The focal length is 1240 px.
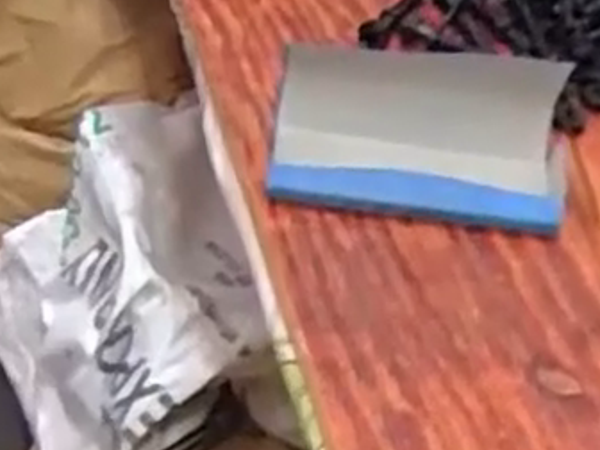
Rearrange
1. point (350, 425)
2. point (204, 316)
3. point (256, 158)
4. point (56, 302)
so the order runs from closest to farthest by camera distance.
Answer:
1. point (350, 425)
2. point (256, 158)
3. point (204, 316)
4. point (56, 302)

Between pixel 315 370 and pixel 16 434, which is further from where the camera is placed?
pixel 16 434

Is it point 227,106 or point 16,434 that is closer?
point 227,106

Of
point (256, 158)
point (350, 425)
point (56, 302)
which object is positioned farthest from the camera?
point (56, 302)

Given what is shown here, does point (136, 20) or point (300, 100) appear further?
point (136, 20)

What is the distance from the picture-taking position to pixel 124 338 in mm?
1017

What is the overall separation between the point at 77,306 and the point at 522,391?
573 millimetres

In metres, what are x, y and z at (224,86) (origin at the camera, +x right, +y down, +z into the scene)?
(-0.048, -0.087, 0.778)

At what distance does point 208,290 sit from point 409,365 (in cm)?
42.3

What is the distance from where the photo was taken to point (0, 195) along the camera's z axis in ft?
4.858

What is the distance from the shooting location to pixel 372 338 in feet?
2.055

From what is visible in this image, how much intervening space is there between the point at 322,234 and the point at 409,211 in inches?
2.02

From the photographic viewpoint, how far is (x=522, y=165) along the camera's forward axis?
741mm

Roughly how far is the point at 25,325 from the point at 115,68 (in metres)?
0.297

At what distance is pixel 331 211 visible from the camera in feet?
2.276

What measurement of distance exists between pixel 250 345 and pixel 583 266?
367 mm

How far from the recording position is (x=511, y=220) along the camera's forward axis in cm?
69.1

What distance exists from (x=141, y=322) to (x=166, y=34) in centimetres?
42.4

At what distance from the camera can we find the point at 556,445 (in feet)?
1.926

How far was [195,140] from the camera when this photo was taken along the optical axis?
1197mm

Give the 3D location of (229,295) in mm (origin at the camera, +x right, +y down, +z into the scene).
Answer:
(-57, 57, 1008)

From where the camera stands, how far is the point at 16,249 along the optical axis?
124.1 centimetres

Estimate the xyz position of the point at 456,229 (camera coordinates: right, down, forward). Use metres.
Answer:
(0.086, 0.002, 0.694)
